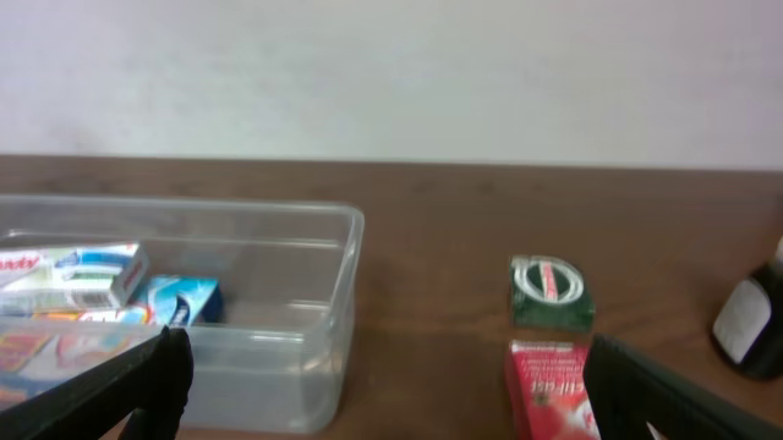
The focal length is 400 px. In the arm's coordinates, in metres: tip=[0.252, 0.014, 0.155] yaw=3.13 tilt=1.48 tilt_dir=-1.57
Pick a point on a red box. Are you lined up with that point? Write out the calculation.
Red box: at (545, 364)
Where the gripper would land, going straight down: below the image
Gap right in the image: about 0.090 m
Gap up in the image: about 0.105 m
Image right, in the arm's axes = (cos(yaw), sin(yaw)) = (cos(3.13), sin(3.13)) = (-1.000, 0.012)
Image up, in the arm's axes = (-sin(yaw), cos(yaw)) = (-0.012, -1.000)
Move = gap right * image right + gap up * image up = 0.090 * (-1.000, 0.012) + 0.105 * (-0.012, -1.000) = (-0.091, -0.104) m
Target = tip + move = (0.252, 0.014) + (-0.091, -0.104) = (0.161, -0.090) m
Distance to move = sqrt((-0.091)^2 + (-0.104)^2) = 0.138 m
Lined up (within 0.02 m)? 0.138 >= 0.02, so no
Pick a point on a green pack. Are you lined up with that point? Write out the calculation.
Green pack: at (553, 304)
Where the gripper would land, going straight down: below the image
Gap right in the image: about 0.121 m
Gap up in the image: about 0.172 m
Image right, in the arm's axes = (cos(yaw), sin(yaw)) = (cos(3.13), sin(3.13)) = (-1.000, 0.012)
Image up, in the arm's axes = (-sin(yaw), cos(yaw)) = (-0.012, -1.000)
Move = gap right * image right + gap up * image up = 0.121 * (-1.000, 0.012) + 0.172 * (-0.012, -1.000) = (-0.123, -0.171) m
Target = tip + move = (0.252, 0.014) + (-0.123, -0.171) = (0.129, -0.157) m
Distance to move = sqrt((-0.123)^2 + (-0.171)^2) = 0.211 m
Lined up (within 0.02 m)? 0.211 >= 0.02, so no
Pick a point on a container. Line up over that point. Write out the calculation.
Container: at (275, 248)
Where the gripper would land, going straight down: below the image
Gap right in the image: about -0.095 m
Gap up in the image: about 0.193 m
Image right, in the arm's axes = (cos(yaw), sin(yaw)) = (cos(3.13), sin(3.13)) = (-1.000, 0.012)
Image up, in the arm's axes = (-sin(yaw), cos(yaw)) = (-0.012, -1.000)
Move = gap right * image right + gap up * image up = -0.095 * (-1.000, 0.012) + 0.193 * (-0.012, -1.000) = (0.093, -0.194) m
Target = tip + move = (0.252, 0.014) + (0.093, -0.194) = (0.345, -0.180) m
Distance to move = sqrt(0.093^2 + (-0.194)^2) = 0.215 m
Lined up to begin with (within 0.02 m)? 0.215 >= 0.02, so no
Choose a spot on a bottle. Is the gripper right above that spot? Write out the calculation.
Bottle: at (749, 323)
Where the gripper would land, going straight down: below the image
Gap right in the image: about 0.240 m
Gap up in the image: about 0.137 m
Image right, in the arm's axes = (cos(yaw), sin(yaw)) = (cos(3.13), sin(3.13)) = (-1.000, 0.012)
Image up, in the arm's axes = (-sin(yaw), cos(yaw)) = (-0.012, -1.000)
Move = gap right * image right + gap up * image up = 0.240 * (-1.000, 0.012) + 0.137 * (-0.012, -1.000) = (-0.242, -0.134) m
Target = tip + move = (0.252, 0.014) + (-0.242, -0.134) = (0.010, -0.120) m
Distance to move = sqrt((-0.242)^2 + (-0.134)^2) = 0.277 m
Lined up (within 0.02 m)? 0.277 >= 0.02, so no
